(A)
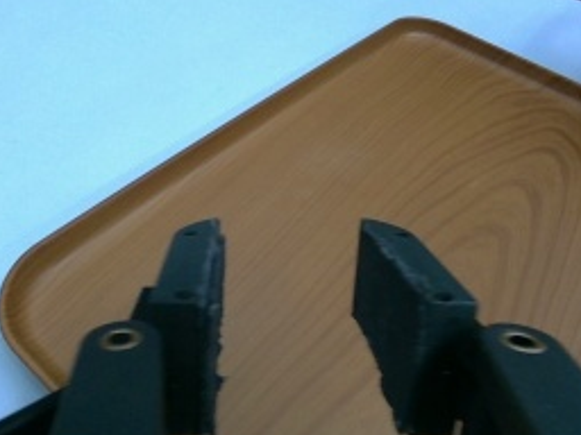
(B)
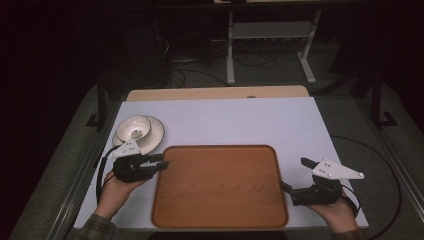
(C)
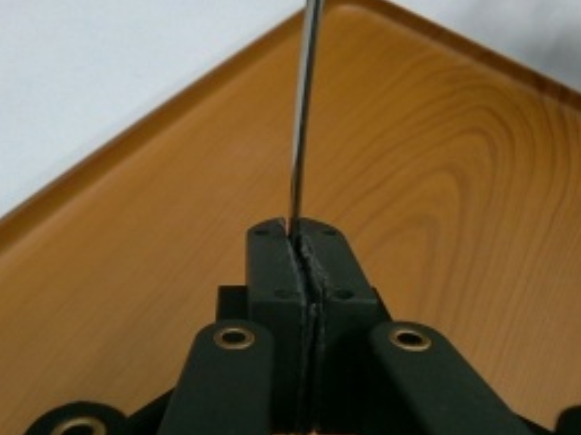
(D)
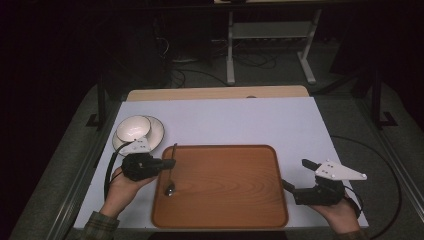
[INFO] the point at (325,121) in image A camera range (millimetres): 306
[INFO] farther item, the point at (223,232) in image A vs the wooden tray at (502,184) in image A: wooden tray at (502,184) in image A
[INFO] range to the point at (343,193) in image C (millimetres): 259
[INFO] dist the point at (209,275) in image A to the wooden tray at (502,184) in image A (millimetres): 252
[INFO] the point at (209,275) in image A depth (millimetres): 83
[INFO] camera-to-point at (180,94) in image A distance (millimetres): 306
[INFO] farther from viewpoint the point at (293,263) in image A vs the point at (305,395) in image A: point at (293,263) in image A
